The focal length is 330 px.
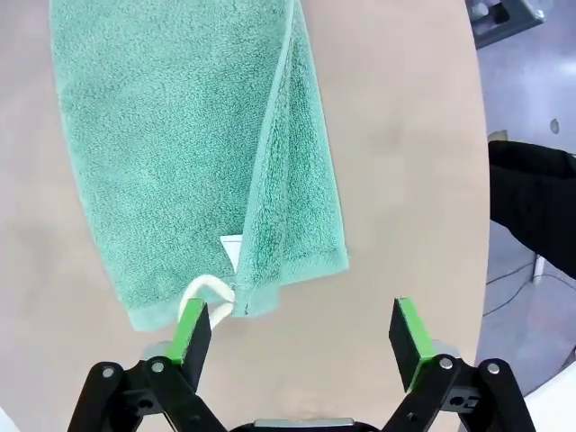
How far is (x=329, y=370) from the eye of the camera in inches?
10.76

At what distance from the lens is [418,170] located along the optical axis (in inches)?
9.01

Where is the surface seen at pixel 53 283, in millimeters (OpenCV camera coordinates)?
(-192, 51, 215)

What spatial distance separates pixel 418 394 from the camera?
7.7 cm

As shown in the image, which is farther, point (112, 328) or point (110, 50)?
point (112, 328)

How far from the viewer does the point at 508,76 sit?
114.2 centimetres

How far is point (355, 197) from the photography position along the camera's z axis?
228mm

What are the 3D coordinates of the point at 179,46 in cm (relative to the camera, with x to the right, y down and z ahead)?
(-7.1, -11.3, 18.2)

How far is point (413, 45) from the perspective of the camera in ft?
0.659

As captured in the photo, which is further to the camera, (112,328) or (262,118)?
(112,328)

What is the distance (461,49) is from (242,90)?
6.72 inches

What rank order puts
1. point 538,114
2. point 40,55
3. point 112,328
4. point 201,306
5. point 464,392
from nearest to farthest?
point 464,392 → point 201,306 → point 40,55 → point 112,328 → point 538,114

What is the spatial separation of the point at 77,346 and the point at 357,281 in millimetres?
250

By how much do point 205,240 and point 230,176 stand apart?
0.048 m

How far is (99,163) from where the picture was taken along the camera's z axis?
0.196 m

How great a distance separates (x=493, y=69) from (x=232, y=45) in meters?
1.428

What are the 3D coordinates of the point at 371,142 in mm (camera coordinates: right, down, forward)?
(57, -54, 218)

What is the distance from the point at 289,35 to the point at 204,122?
0.080m

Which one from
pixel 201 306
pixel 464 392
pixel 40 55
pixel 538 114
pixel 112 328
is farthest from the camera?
pixel 538 114

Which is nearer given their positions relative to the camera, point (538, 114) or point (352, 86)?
point (352, 86)

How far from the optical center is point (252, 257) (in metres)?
0.225

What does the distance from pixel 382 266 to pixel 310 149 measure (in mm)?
107

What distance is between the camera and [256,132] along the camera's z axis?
0.674 feet
